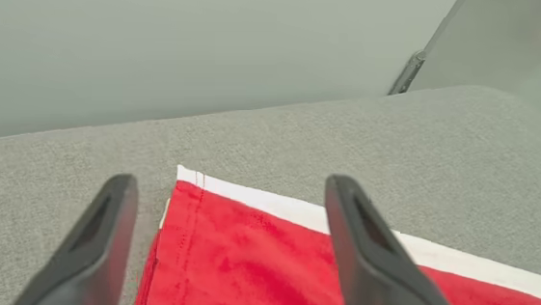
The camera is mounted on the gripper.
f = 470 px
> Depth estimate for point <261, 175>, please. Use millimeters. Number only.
326
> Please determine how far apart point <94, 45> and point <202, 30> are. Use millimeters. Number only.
144
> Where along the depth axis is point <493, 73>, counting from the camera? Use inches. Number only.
70.9
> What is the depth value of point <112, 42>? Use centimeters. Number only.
56.4
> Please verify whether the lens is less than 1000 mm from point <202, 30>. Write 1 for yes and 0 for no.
1
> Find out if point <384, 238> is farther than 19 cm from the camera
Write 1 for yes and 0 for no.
0
